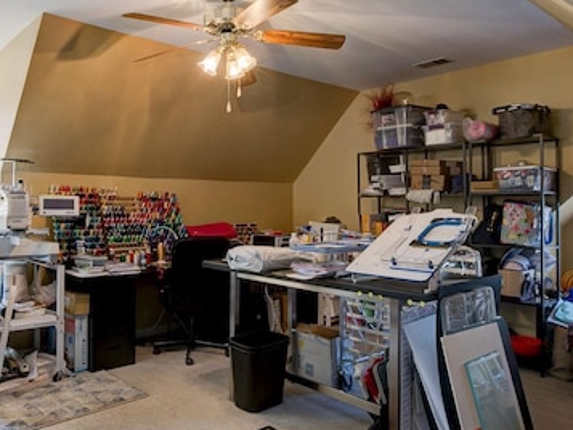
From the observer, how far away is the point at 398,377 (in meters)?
2.41

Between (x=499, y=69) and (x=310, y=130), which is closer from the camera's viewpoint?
(x=499, y=69)

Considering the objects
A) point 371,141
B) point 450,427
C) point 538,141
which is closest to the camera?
point 450,427

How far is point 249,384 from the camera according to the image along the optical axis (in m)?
3.05

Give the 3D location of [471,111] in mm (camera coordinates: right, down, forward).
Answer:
(1609, -927, 4825)

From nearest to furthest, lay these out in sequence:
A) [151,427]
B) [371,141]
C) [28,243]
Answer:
[151,427], [28,243], [371,141]

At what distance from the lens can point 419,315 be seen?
8.28ft

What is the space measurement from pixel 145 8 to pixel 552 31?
2883 mm

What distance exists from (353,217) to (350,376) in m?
2.69

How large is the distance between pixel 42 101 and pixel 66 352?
6.59 ft

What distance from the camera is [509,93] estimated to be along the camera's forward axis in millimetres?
4613

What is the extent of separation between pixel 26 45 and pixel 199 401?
2767mm

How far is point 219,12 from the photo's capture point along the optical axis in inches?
126

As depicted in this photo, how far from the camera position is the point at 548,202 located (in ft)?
14.4

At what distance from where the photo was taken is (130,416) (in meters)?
2.92

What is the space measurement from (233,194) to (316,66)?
1.83m

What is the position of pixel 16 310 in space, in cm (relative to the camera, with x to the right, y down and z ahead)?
(-199, 71, 340)

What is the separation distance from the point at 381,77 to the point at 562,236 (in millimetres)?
2115

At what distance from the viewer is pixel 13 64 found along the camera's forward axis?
11.6 feet

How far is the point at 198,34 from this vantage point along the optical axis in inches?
147

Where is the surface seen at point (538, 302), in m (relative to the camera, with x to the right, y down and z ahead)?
(1.89, 0.68, 4.19)

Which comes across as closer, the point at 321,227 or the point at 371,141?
the point at 321,227
